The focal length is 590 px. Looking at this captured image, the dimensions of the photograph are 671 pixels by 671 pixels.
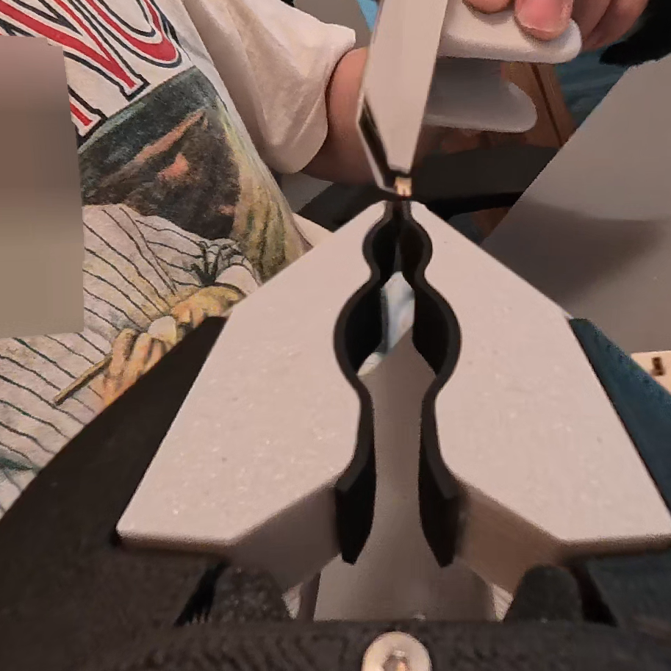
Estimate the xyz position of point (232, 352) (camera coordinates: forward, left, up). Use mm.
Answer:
(91, 15, -2)

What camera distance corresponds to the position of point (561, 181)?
34.7cm

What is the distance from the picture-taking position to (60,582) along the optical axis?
67mm

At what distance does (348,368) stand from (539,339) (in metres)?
0.030

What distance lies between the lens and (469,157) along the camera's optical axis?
53.8 centimetres

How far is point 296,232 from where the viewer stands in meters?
0.365

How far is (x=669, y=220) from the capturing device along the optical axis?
26.6cm

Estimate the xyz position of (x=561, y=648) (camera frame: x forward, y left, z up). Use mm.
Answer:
(53, -20, -27)

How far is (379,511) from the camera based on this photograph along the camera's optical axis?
22.3 cm

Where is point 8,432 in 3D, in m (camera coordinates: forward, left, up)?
(0.258, 0.127, -0.036)

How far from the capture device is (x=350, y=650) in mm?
55

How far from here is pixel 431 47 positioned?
0.463 ft

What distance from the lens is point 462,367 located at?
8.5cm
